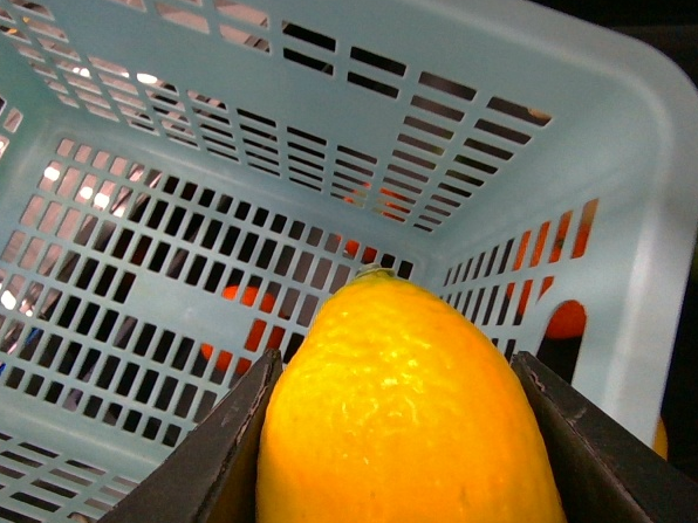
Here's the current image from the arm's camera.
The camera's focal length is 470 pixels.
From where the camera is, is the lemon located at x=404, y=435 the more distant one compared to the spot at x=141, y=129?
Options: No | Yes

No

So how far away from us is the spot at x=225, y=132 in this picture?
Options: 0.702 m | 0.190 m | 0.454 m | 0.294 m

0.294 m

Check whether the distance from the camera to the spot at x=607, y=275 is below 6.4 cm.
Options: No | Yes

No

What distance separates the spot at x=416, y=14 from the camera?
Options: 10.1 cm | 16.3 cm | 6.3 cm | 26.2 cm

16.3 cm

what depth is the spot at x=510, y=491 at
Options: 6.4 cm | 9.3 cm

6.4 cm

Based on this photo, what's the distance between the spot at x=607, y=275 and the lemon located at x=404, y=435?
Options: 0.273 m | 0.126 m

0.126 m

